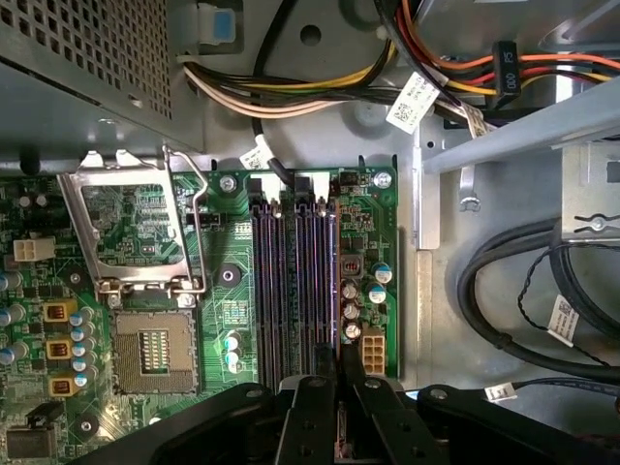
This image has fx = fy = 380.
spatial distance the motherboard at [232, 291] to the point at [538, 65] (mm)	166
larger camera distance the point at [599, 106] or the motherboard at [232, 291]	motherboard at [232, 291]
the point at [581, 205] depth value (mm)	136
farther from lens, the point at [253, 156] or the point at [431, 408]	point at [253, 156]
depth of the point at [22, 162] (mm)	190
d(the point at [599, 106], the point at [500, 111]) (mm)	106
real distance the point at [581, 205] to the point at [253, 156] (mm)	138
